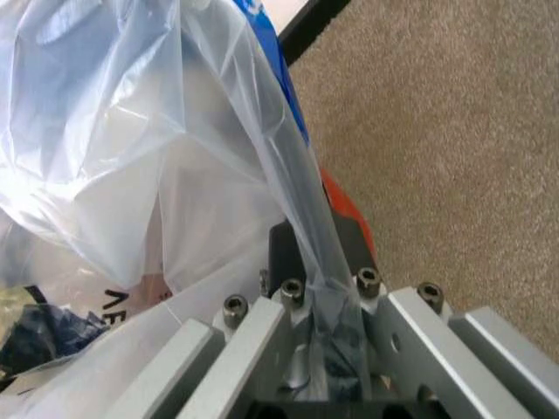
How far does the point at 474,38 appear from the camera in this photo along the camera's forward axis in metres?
0.319

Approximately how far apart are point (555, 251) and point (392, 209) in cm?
15.5

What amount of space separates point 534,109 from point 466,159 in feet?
0.219

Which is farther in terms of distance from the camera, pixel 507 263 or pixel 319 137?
pixel 319 137

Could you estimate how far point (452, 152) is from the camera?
12.90 inches

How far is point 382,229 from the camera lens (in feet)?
1.216

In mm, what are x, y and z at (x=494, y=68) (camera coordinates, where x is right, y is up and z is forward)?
(239, 117, 307)

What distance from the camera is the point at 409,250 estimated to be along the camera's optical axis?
34.7 cm

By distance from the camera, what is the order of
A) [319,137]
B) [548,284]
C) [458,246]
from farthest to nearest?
[319,137] → [458,246] → [548,284]

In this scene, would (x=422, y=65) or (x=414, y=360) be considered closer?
(x=414, y=360)

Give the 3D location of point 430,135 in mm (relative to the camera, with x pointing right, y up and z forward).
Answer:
(186, 69, 343)

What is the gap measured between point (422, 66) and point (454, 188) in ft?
0.394

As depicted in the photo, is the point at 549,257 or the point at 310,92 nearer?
the point at 549,257

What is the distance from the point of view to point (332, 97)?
420mm

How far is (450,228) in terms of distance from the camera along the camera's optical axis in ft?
1.063

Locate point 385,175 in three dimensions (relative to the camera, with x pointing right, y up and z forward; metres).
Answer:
(0.143, 0.036, 0.371)

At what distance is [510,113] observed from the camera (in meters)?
0.297

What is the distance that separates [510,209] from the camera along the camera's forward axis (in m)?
0.293

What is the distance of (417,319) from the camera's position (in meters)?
0.073

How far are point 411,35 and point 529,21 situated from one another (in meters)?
0.114

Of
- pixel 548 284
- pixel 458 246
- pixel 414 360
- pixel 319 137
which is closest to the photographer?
pixel 414 360

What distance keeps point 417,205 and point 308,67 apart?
226mm

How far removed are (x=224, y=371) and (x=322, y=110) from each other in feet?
1.307
